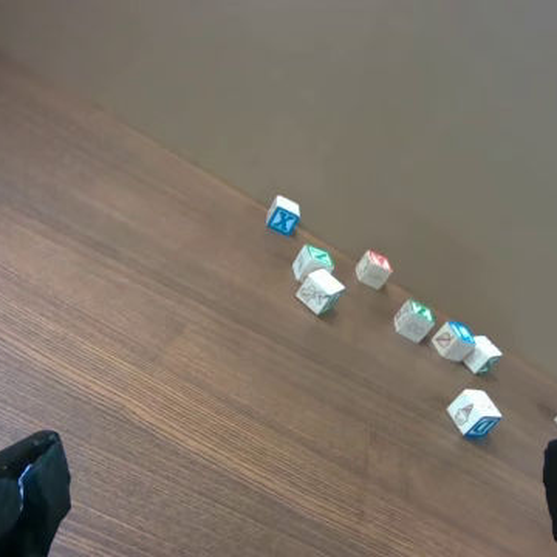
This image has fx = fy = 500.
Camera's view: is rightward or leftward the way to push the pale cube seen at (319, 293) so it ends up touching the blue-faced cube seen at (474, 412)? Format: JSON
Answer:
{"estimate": "rightward"}
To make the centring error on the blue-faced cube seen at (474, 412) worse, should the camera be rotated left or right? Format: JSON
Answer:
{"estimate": "left"}
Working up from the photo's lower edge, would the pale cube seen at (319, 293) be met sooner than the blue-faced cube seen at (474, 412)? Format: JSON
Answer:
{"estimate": "no"}
